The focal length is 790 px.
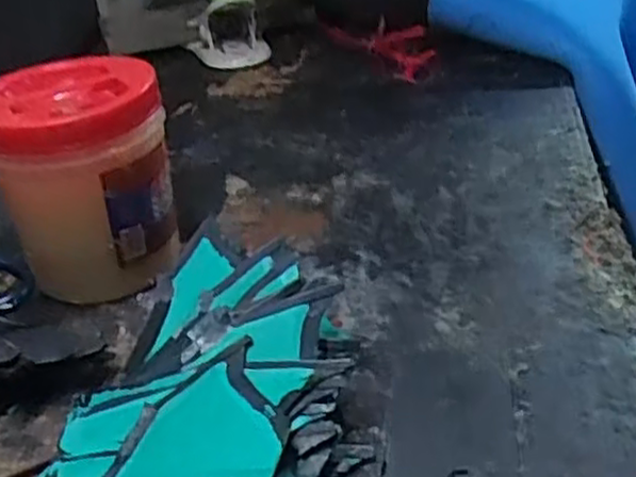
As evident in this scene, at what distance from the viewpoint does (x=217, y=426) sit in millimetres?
378

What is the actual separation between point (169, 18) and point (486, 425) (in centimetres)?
77.5

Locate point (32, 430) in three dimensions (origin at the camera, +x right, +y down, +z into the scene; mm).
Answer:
(-163, 110, 455)

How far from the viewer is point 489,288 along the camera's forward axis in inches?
20.81

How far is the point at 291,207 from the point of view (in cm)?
65.7

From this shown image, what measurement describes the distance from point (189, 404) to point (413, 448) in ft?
0.39

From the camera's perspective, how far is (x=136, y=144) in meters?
0.51

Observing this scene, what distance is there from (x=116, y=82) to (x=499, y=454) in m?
0.34

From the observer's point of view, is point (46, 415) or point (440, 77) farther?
point (440, 77)

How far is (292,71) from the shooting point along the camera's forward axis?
3.055 ft

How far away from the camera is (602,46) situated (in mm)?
934

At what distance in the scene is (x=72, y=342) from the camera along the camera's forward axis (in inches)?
18.84

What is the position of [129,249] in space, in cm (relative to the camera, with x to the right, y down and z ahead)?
(-12.8, 0.8, 53.9)

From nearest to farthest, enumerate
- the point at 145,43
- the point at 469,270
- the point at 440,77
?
the point at 469,270 < the point at 440,77 < the point at 145,43

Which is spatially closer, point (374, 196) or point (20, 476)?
point (20, 476)

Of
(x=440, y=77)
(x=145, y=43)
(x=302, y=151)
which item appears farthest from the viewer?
(x=145, y=43)

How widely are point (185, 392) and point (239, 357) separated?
37 millimetres

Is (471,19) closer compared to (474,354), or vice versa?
(474,354)

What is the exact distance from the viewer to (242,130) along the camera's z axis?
790 mm

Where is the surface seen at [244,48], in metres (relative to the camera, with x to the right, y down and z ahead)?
(-0.091, -0.235, 0.980)

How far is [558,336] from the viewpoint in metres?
0.48

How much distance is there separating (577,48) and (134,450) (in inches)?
27.77
